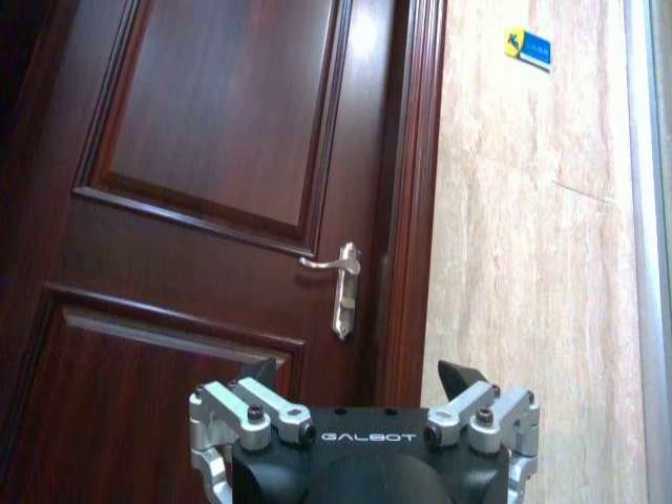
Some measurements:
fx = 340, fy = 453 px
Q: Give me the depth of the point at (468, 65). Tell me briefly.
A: Depth: 71.7cm.
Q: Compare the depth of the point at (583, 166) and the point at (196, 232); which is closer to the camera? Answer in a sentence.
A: That would be the point at (196, 232).
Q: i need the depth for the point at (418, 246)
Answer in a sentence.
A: It's roughly 60.4cm from the lens.
